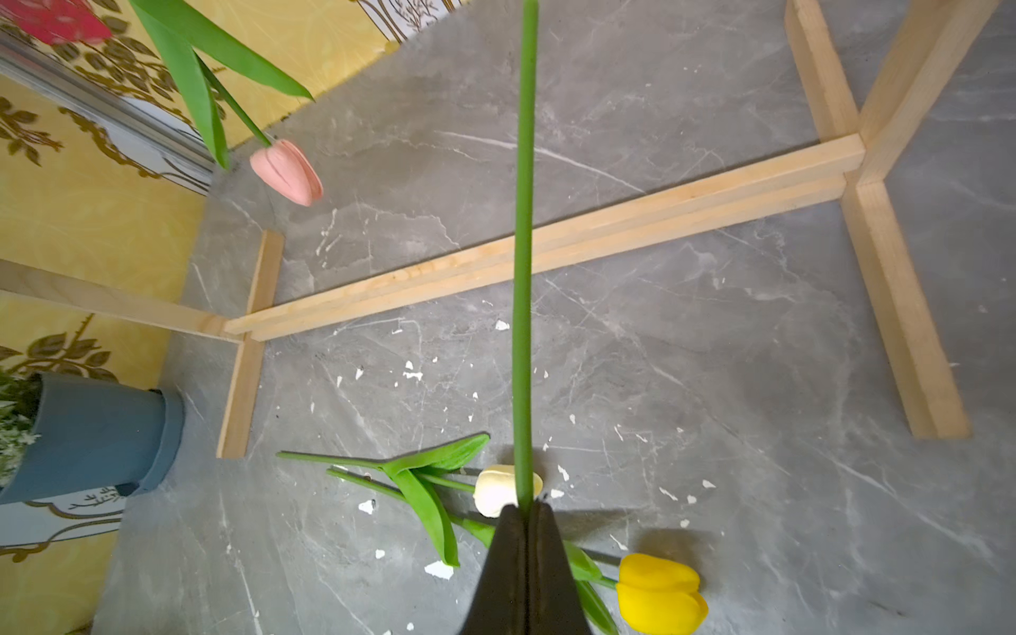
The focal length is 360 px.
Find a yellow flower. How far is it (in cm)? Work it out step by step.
Pixel: (661, 602)
Endpoints: (617, 594), (699, 594)
Size in pixels = 699 - 617 = 82 px
Actual size ≈ 4.1 cm
Depth = focal length · actual size / size in pixels = 360 · 4.1 / 82 = 18.0 cm
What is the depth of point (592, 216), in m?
0.242
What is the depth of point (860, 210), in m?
0.199
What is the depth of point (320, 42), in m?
0.532
